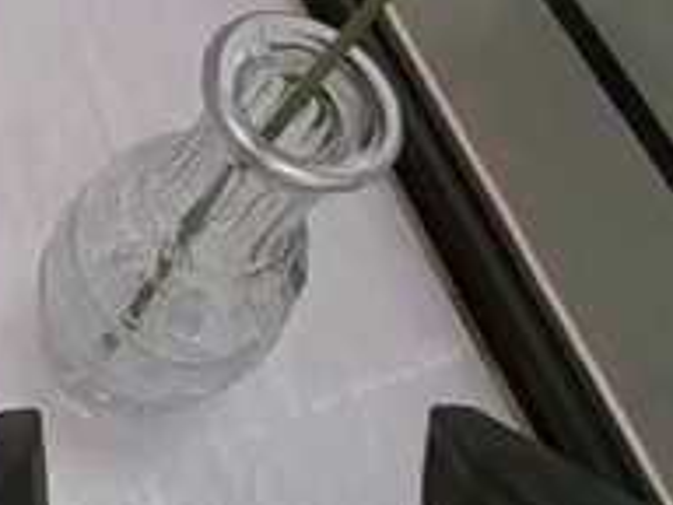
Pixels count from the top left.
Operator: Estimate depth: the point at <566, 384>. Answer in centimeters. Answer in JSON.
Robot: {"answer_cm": 42.6}
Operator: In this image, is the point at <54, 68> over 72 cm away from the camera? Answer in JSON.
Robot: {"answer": false}
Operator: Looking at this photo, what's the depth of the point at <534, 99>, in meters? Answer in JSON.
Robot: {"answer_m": 1.949}
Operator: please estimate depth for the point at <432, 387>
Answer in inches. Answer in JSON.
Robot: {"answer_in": 16.3}
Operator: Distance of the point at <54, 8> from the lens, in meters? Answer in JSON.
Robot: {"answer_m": 0.420}
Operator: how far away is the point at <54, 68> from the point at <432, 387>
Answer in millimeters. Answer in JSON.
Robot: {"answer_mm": 177}
